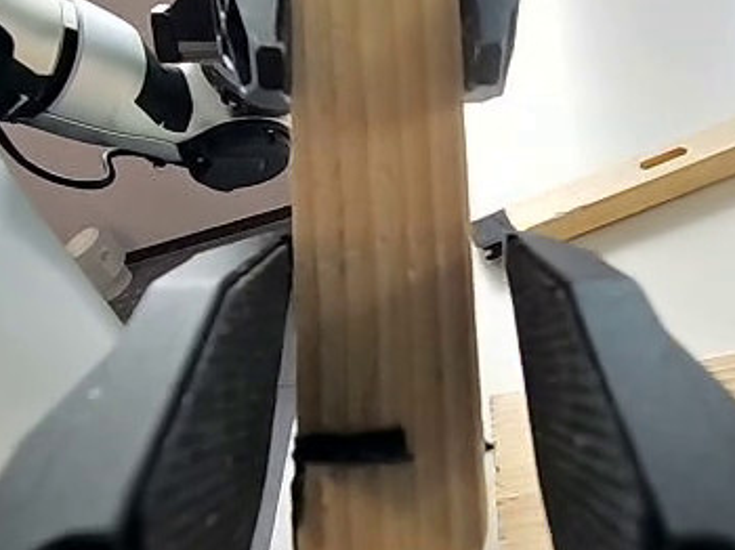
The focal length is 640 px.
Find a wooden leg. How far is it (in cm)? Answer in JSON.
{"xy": [389, 483], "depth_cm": 9.8}
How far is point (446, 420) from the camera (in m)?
0.10
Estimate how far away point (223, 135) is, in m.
0.42
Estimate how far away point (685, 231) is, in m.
0.36
